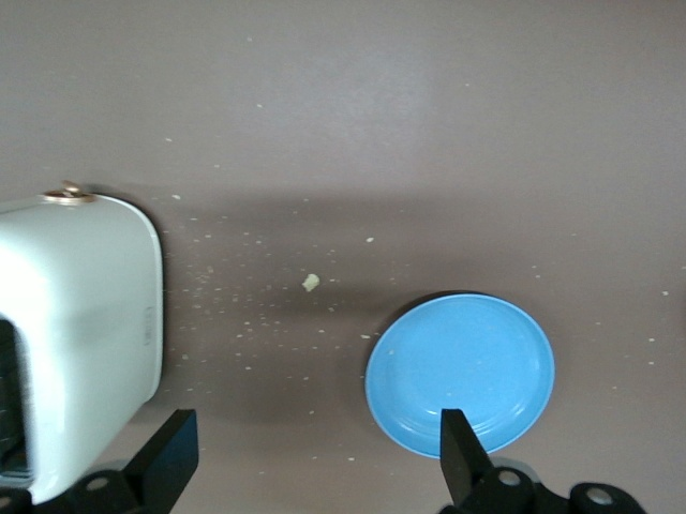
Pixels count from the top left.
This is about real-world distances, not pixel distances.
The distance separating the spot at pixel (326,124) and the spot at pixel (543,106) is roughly 204mm.
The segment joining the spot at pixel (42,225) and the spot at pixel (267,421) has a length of 307mm.
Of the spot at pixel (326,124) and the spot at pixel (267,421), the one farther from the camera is the spot at pixel (267,421).
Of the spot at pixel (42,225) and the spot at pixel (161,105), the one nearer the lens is the spot at pixel (42,225).
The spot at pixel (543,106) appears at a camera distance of 386mm.
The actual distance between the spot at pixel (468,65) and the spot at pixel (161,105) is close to 287mm.
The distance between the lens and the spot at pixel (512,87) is 381mm.
